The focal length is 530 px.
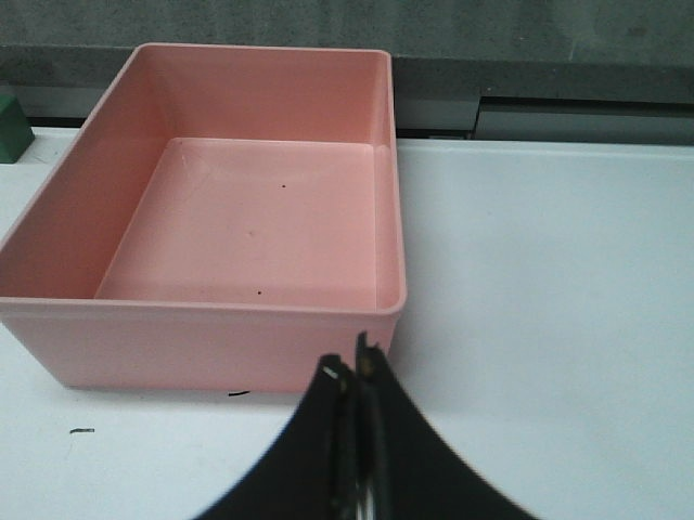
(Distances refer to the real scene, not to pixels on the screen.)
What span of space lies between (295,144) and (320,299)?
21.5 centimetres

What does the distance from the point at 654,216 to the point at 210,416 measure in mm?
431

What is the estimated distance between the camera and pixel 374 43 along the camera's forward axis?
540 millimetres

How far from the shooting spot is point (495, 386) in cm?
37.5

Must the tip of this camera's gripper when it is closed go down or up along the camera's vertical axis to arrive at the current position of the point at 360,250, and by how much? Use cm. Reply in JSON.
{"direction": "up", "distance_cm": 2.9}

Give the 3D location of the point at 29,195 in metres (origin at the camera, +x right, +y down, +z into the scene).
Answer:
(-0.295, -0.049, 0.506)

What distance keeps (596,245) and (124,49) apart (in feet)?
1.566

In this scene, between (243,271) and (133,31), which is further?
(133,31)

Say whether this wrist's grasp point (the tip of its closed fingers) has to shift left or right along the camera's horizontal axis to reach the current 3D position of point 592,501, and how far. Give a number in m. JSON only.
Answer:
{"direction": "right", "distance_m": 0.146}

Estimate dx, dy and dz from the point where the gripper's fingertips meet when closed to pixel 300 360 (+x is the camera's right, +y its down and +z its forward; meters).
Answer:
(-0.029, 0.038, 0.212)

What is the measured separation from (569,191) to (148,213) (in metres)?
0.403

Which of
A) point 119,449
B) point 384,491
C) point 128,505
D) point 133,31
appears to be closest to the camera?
point 384,491

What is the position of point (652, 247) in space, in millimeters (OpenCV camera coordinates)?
(272, 0, 474)

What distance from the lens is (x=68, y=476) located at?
1.069ft

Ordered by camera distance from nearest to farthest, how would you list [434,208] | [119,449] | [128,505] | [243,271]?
1. [128,505]
2. [119,449]
3. [243,271]
4. [434,208]

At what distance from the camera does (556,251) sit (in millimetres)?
469

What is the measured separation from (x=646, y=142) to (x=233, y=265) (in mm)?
471

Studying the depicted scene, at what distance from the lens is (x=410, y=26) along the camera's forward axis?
569 millimetres

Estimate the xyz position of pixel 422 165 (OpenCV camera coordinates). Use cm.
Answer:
(8.2, -8.5, 55.4)

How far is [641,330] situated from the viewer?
41.1 cm

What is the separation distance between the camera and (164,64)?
1.705ft

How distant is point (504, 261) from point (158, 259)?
0.963ft

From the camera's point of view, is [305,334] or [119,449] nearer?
[305,334]

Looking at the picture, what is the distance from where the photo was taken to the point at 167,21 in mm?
561

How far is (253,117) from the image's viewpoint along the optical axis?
557 mm

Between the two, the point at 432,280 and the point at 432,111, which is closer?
the point at 432,280

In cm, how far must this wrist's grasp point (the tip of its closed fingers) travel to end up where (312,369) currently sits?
22.5
